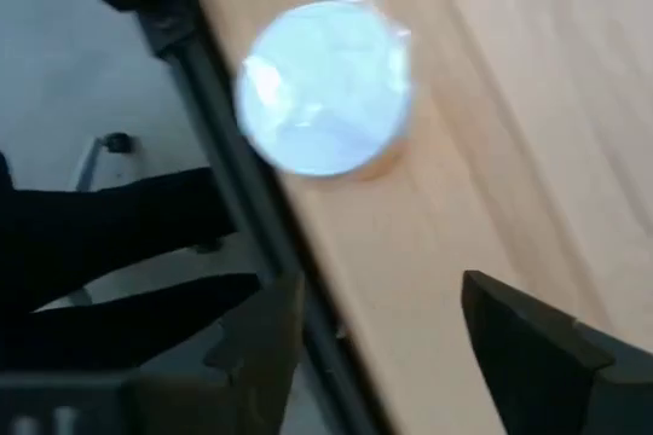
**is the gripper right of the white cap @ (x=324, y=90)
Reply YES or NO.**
YES

